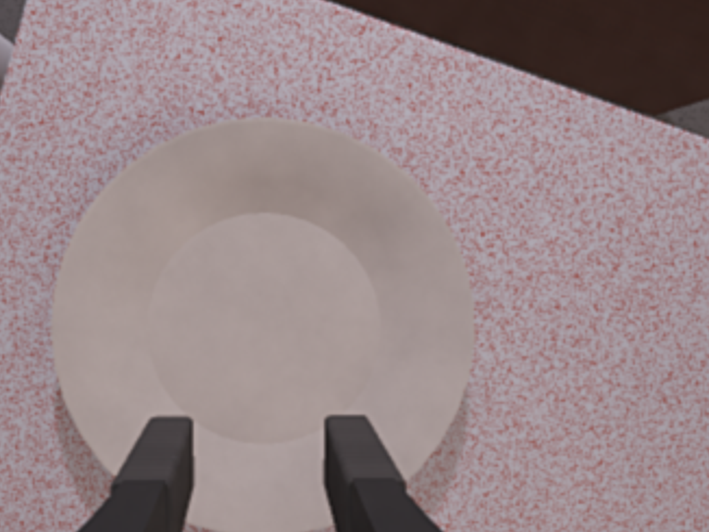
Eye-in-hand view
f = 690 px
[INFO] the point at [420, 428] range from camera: 16.7 in
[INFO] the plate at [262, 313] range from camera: 16.6 in
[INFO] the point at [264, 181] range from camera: 16.3 in
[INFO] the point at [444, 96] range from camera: 17.2 in
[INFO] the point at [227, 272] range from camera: 16.5 in
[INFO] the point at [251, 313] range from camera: 16.6 in
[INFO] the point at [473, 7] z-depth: 46.4 in
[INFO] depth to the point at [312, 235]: 16.7 in
